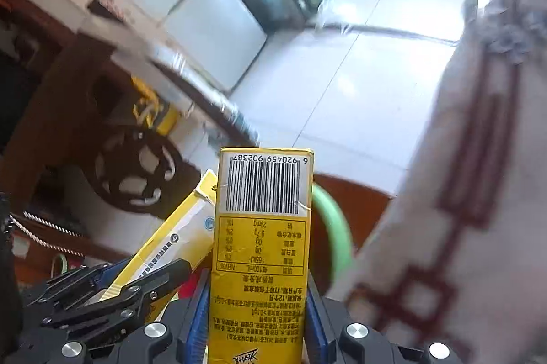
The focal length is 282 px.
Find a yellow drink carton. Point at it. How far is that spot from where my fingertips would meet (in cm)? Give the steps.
Where the fingertips would meet: at (257, 286), depth ≈ 12.9 cm
Yellow drink carton: at (259, 290), depth ≈ 9.8 cm
Forward = object depth − fingertip depth = 9.8 − 12.9 = -3.1 cm
Right of the fingertips ≈ 0.0 cm
Down from the fingertips ≈ -0.7 cm
Straight-line distance = √(forward² + right² + down²) = √((-3.1)² + 0.0² + (-0.7)²) = 3.2 cm
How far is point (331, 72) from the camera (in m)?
1.222
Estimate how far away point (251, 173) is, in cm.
10.4
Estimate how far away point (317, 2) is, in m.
1.395
